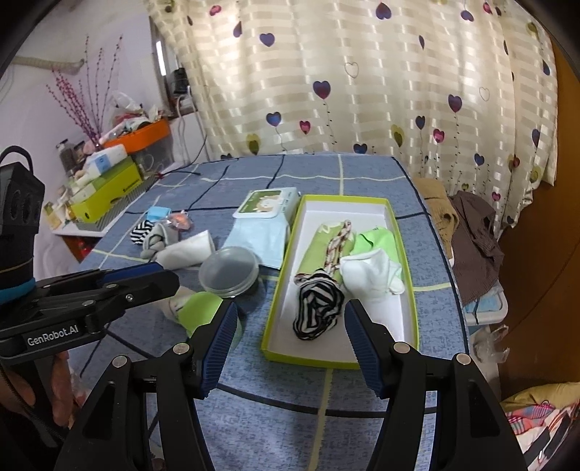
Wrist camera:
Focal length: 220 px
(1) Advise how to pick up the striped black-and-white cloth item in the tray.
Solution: Pinch a raised fold of the fabric gently and lift it straight up.
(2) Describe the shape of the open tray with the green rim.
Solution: It is a shallow rectangle with low sides.
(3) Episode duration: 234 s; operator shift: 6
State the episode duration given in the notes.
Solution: The episode duration is 234 s.
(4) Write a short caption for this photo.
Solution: Sorting cloth items on a table
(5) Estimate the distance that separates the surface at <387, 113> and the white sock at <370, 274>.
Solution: 60.4 centimetres
